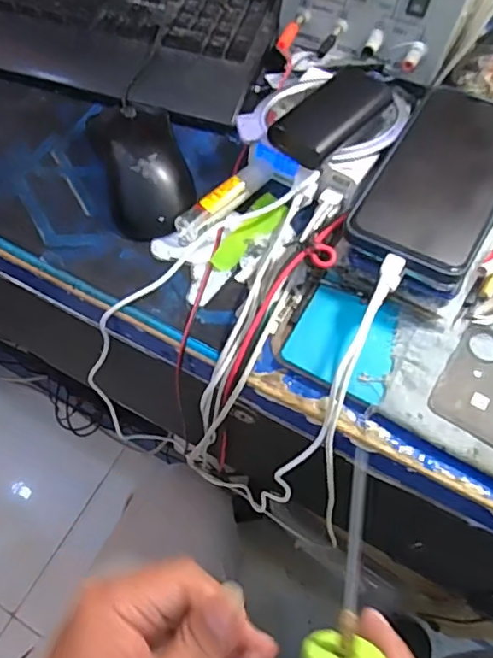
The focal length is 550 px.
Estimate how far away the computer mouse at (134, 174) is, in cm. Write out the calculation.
Endpoints: (116, 106), (157, 237)
Physical span ≈ 10.7 cm
Apparent span = √((157 - 116)² + (237 - 106)²) = 137 px
Depth = focal length × physical span / apparent span = 550 × 10.7 / 137 = 43.0 cm
